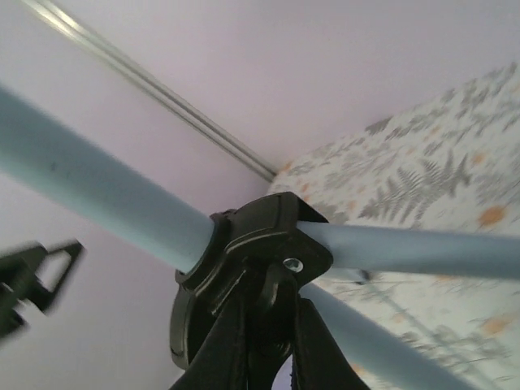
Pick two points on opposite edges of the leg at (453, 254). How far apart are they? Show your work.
True span ~ 1.2 cm
Edges: (452, 274), (455, 233)
Span in pixels = sqrt((455 - 452)**2 + (274 - 233)**2) = 41 px
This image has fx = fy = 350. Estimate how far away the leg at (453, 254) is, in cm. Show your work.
Depth = focal length * true span / span in pixels = 350 * 1.2 / 41 = 10.2 cm
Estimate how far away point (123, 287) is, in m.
0.665
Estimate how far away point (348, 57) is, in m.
0.509
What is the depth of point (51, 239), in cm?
61.6
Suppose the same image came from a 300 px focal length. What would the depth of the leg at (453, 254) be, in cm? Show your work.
Depth = focal length * true span / span in pixels = 300 * 1.2 / 41 = 8.8 cm
